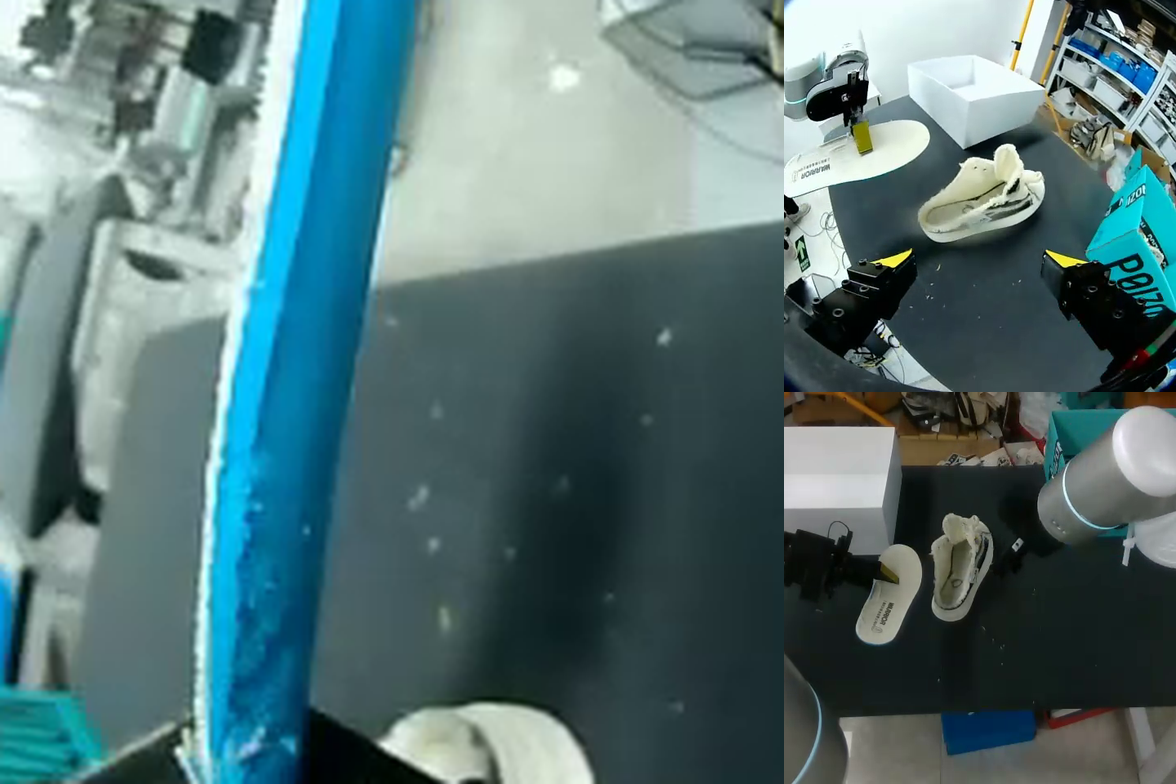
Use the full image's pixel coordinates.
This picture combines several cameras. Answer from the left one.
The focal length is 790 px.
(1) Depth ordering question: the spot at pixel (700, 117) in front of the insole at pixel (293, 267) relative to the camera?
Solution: No
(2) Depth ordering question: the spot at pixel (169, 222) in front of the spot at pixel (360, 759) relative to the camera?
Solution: No
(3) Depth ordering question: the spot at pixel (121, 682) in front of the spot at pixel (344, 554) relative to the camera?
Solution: No
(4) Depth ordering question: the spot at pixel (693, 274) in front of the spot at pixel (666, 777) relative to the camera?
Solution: No
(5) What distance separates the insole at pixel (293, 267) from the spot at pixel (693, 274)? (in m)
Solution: ~0.223 metres
